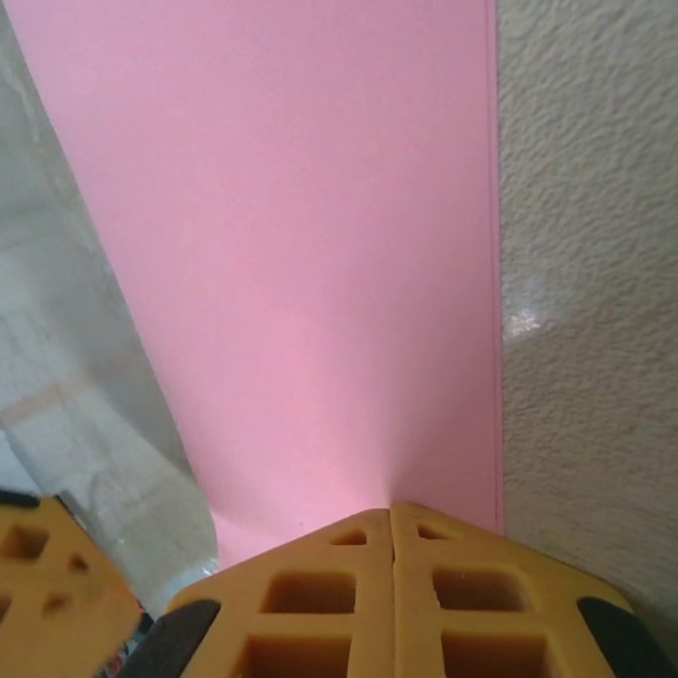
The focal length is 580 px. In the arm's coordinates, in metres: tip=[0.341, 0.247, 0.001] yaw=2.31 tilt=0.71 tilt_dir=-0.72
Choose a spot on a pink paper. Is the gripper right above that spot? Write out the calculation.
Pink paper: at (279, 141)
Going straight down, the gripper lands at: (402, 531)
Error right in the picture ≈ -0.018 m
Error up in the picture ≈ 0.060 m
Picture right, in the arm's axes = (cos(yaw), sin(yaw)) = (cos(2.31), sin(2.31)) = (-0.674, 0.739)
Picture up, in the arm's axes = (-sin(yaw), cos(yaw)) = (-0.739, -0.674)
Move = error right × picture right + error up × picture up = -0.018 × (-0.674, 0.739) + 0.060 × (-0.739, -0.674) = (-0.032, -0.054) m
Goal = tip + move = (0.341, 0.247) + (-0.032, -0.054) = (0.309, 0.193) m
Length of the move = √((-0.032)² + (-0.054)²) = 0.063 m
Lined up (within 0.02 m)? 0.063 ≥ 0.02, so no
